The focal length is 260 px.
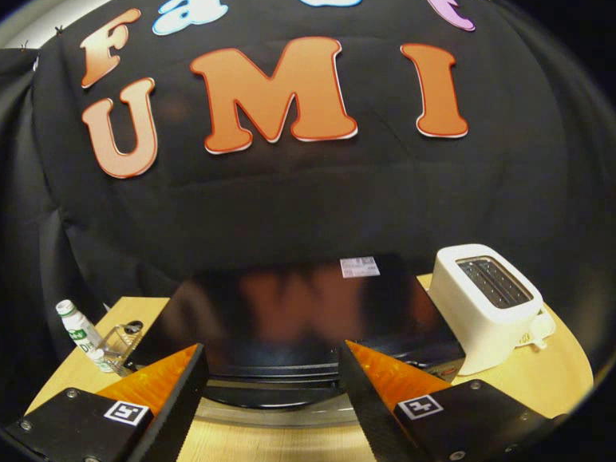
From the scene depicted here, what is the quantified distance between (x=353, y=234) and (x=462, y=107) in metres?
0.470

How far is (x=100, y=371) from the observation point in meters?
0.301

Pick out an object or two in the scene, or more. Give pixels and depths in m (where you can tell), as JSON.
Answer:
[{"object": "pale curved bar", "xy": [268, 416]}, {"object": "clear glass container", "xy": [120, 342]}, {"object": "toaster oven", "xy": [292, 302]}, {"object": "white two-slot toaster", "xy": [487, 306], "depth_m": 0.266}, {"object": "green label", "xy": [80, 333], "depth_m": 0.263}]

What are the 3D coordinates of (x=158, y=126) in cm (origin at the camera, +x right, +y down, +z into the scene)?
(-35.6, -30.5, 52.1)

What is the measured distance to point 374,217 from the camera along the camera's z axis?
60.7cm

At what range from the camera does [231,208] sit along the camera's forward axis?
614mm

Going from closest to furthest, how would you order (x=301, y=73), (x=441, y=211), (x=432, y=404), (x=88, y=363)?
1. (x=432, y=404)
2. (x=88, y=363)
3. (x=301, y=73)
4. (x=441, y=211)

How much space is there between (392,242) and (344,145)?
288mm

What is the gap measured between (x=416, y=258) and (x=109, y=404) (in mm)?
693

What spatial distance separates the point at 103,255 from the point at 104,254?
0.56 inches

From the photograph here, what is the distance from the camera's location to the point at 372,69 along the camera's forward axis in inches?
18.29

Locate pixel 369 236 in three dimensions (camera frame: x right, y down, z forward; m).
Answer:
(0.152, 0.015, 0.628)

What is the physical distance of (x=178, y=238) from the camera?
65.9 centimetres

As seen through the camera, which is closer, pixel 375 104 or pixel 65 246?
pixel 375 104

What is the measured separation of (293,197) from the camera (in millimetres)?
597

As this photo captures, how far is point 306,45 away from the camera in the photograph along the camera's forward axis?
0.440 meters

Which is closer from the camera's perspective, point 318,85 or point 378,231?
point 318,85

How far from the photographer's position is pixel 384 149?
1.778 feet
